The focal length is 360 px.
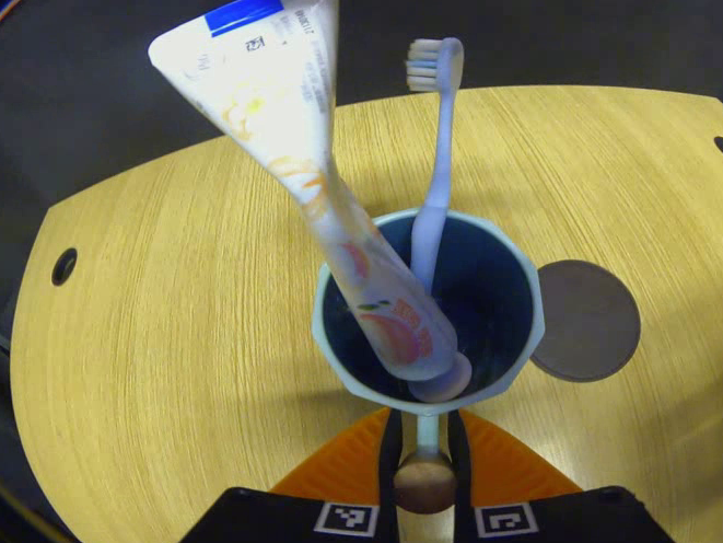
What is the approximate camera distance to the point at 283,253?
28.7 cm

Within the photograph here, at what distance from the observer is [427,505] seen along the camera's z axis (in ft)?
0.303

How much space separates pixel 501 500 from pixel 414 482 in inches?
1.36

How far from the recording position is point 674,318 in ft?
0.628

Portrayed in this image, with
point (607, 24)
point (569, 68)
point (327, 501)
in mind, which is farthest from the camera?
point (569, 68)

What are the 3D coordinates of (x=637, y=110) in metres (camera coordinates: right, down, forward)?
(0.347, -0.241, 0.302)

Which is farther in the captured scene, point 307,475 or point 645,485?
point 645,485

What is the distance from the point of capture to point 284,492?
0.082 m

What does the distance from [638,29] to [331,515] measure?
0.498 metres

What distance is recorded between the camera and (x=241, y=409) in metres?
0.229

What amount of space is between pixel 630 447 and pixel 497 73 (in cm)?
42.0

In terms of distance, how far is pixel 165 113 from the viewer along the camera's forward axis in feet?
1.007

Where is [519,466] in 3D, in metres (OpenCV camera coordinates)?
(0.046, 0.071, 0.086)

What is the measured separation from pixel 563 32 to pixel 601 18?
5.1cm

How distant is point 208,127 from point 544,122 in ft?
1.241

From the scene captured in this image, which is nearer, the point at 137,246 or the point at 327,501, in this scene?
the point at 327,501

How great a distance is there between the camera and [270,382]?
0.236 meters

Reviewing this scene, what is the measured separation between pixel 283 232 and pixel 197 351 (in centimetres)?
13.6

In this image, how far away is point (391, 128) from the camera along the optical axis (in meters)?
0.336

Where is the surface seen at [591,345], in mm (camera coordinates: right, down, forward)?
(155, 61, 199)

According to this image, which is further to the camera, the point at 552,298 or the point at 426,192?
the point at 426,192

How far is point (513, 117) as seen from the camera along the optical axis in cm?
31.5

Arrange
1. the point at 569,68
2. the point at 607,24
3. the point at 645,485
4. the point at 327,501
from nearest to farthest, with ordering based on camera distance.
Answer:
the point at 327,501, the point at 645,485, the point at 607,24, the point at 569,68
